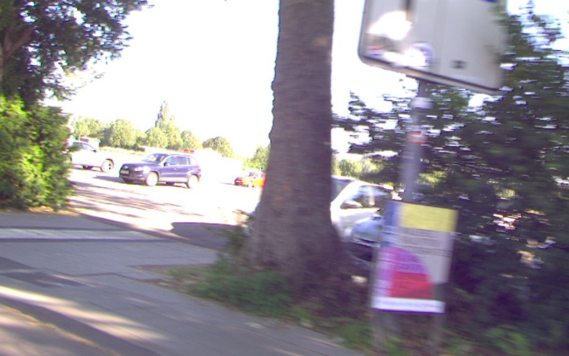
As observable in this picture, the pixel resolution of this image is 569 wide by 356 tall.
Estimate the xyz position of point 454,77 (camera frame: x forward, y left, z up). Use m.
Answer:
(5.23, -1.48, 0.85)

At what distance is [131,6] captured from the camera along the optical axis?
11.7 meters

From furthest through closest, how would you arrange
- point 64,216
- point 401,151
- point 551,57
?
point 64,216 > point 401,151 > point 551,57

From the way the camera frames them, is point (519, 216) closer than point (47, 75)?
Yes

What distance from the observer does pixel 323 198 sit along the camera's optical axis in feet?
21.8

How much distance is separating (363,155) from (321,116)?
73 cm

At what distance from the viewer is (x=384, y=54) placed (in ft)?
16.3

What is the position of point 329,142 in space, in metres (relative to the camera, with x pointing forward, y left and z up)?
(6.70, -0.51, 0.37)

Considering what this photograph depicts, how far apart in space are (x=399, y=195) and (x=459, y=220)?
102 cm

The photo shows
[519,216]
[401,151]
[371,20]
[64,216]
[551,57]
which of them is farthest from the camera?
[64,216]

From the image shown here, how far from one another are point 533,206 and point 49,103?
1134 centimetres

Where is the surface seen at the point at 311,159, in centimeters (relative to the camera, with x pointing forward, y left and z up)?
(657, -31, 19)

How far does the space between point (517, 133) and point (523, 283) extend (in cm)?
136

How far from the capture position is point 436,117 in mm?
5945

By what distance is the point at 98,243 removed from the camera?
9894 millimetres

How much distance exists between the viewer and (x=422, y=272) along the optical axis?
16.5 ft

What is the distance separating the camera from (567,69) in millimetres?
5103

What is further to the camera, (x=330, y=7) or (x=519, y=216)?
(x=330, y=7)

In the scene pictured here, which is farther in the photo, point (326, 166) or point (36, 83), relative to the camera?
point (36, 83)

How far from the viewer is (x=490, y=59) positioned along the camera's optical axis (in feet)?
17.5

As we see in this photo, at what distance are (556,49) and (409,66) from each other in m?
1.91

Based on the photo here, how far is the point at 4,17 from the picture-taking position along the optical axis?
1167 centimetres

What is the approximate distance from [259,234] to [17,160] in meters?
7.62
